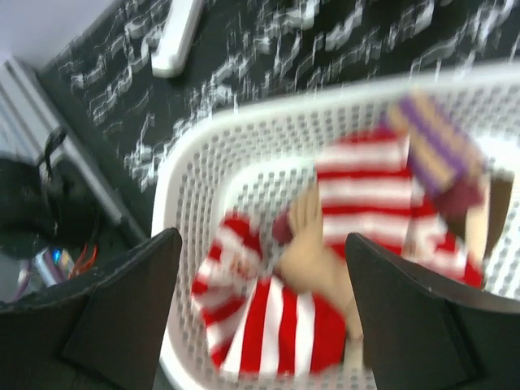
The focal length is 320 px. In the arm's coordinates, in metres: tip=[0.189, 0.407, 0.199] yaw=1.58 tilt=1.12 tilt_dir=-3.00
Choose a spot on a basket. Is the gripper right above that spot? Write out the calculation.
Basket: at (244, 160)
Spot straight below the gripper: (301, 254)
Error right in the image ≈ -0.063 m
Error up in the image ≈ 0.102 m
Image right, in the arm's axes = (cos(yaw), sin(yaw)) = (cos(1.58), sin(1.58)) = (-0.009, 1.000)
Image up, in the arm's axes = (-sin(yaw), cos(yaw)) = (-1.000, -0.009)
Move = error right · image right + error up · image up = -0.063 · (-0.009, 1.000) + 0.102 · (-1.000, -0.009) = (-0.101, -0.064) m
Goal = tip + move = (0.189, 0.407) + (-0.101, -0.064) = (0.088, 0.343) m
Length of the move = √((-0.101)² + (-0.064)²) = 0.120 m
Lined up (within 0.02 m)? 0.120 ≥ 0.02, so no
